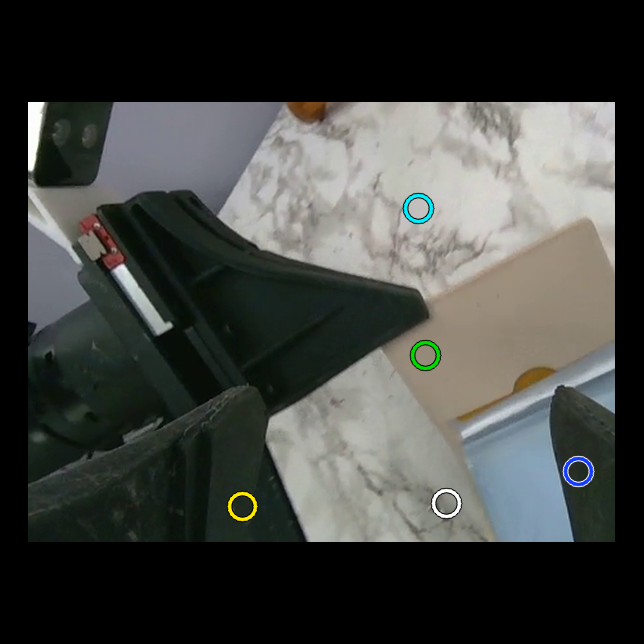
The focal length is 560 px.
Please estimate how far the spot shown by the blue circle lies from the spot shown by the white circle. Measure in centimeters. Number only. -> 20.0
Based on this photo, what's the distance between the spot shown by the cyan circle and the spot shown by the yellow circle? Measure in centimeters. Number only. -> 30.5
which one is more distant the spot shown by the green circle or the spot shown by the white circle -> spot shown by the white circle
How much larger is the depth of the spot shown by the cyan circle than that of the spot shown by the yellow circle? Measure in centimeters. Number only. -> 26.4
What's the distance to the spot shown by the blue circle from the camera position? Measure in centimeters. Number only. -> 11.3
